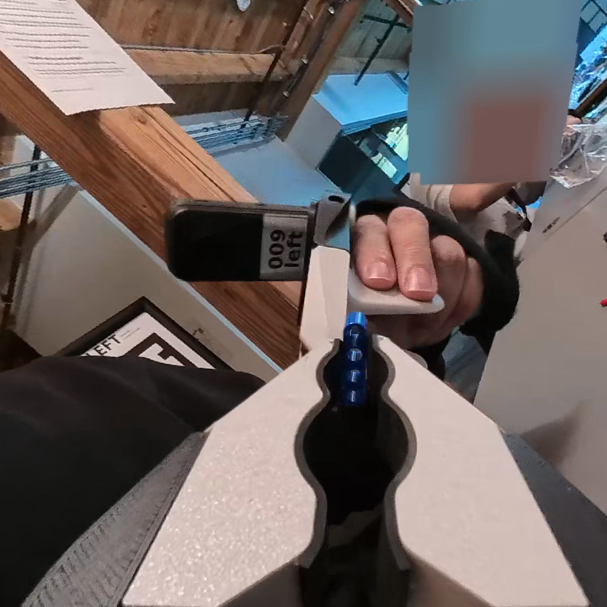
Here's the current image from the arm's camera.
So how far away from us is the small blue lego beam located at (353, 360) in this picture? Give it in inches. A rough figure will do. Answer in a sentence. That's 5 in.
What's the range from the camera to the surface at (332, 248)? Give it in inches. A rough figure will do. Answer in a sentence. It's roughly 8 in from the lens.
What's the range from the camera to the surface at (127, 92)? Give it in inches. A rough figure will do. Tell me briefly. Depth: 42 in.
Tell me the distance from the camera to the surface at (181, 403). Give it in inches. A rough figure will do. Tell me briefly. About 16 in.
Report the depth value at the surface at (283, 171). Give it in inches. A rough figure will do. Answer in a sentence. That's 208 in.
